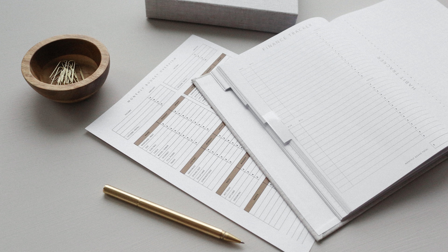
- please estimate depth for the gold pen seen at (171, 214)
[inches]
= 15.6
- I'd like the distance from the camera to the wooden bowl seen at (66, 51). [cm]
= 47.0
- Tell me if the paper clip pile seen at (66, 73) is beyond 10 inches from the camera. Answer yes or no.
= yes
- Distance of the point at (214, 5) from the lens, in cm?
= 51.9
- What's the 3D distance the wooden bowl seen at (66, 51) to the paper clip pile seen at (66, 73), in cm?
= 2.5
